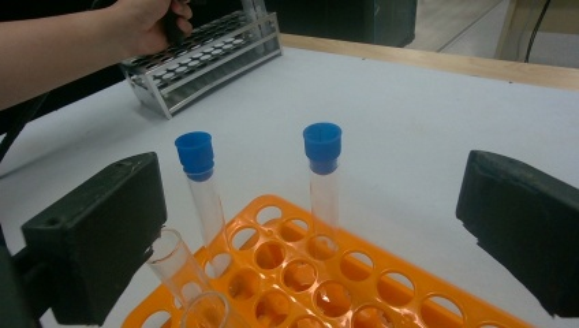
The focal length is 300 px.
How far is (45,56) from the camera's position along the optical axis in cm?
33.7

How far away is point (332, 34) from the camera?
1602 mm

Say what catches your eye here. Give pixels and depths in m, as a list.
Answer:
- orange rack [328,272]: 0.160 m

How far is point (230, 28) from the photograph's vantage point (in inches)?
18.68

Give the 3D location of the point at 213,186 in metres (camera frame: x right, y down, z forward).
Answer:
(-0.037, 0.011, 0.146)

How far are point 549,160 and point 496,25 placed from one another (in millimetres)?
2535

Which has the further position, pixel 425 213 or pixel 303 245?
pixel 425 213

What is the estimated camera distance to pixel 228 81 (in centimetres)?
49.5

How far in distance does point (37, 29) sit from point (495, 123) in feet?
1.660

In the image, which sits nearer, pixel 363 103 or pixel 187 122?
pixel 363 103

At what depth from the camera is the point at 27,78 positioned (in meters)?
0.335

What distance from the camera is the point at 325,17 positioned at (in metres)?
1.525

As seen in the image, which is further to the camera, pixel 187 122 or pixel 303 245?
pixel 187 122

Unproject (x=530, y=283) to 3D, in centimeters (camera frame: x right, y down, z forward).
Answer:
(5.5, 2.7, 6.7)

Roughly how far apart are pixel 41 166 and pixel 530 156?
0.561 metres

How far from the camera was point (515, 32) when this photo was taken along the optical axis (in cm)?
125.2

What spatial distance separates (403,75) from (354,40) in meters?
1.348

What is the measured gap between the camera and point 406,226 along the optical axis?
0.229 m
